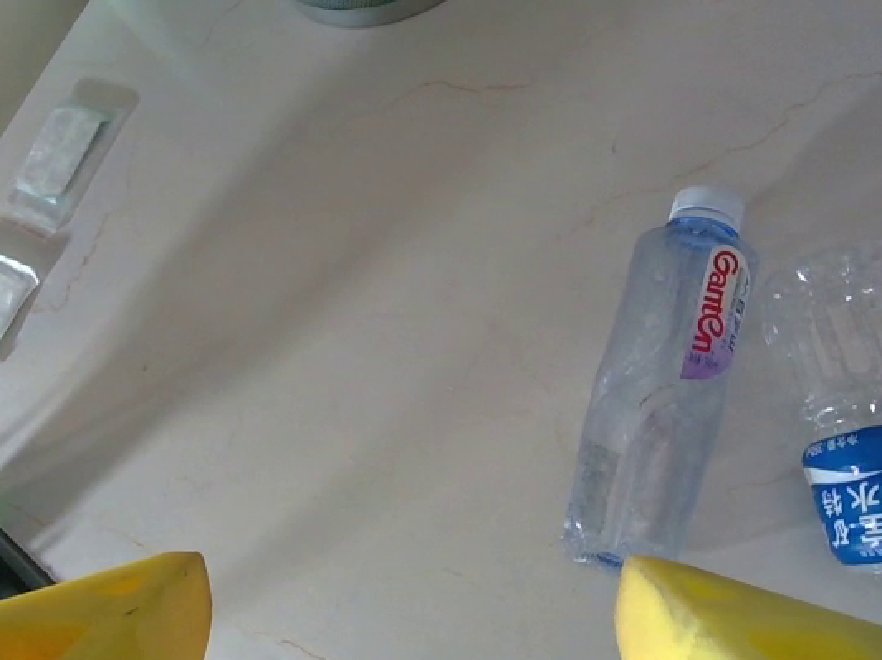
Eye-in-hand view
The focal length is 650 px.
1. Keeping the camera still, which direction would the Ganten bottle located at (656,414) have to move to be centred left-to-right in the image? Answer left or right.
Left
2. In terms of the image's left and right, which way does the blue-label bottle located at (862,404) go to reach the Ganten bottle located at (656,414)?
Left
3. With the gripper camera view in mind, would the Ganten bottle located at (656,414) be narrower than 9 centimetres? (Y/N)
Y
